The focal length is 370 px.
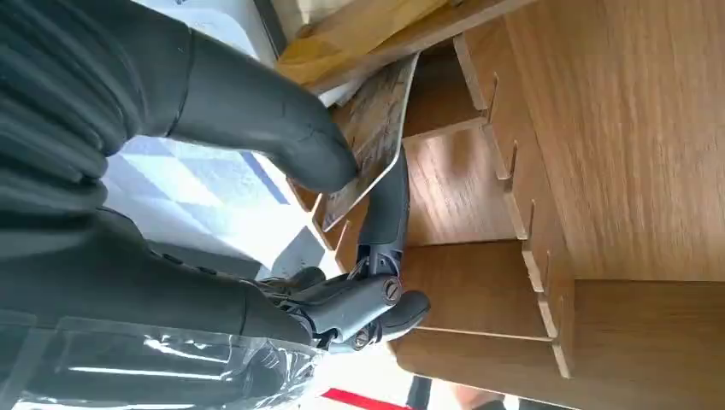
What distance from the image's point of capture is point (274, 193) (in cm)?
205.3

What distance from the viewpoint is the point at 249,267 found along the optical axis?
3.29 m
